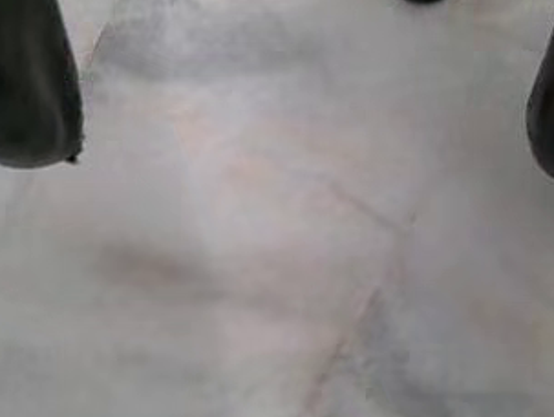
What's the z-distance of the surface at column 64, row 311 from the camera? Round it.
68 cm.
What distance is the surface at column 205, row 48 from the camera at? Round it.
64 cm.
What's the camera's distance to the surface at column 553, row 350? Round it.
65 cm.
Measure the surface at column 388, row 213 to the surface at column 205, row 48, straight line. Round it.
22 cm.
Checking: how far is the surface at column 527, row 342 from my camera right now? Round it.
65 cm.
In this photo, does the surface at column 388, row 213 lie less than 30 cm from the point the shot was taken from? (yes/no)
No.
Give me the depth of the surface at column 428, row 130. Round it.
64 cm.
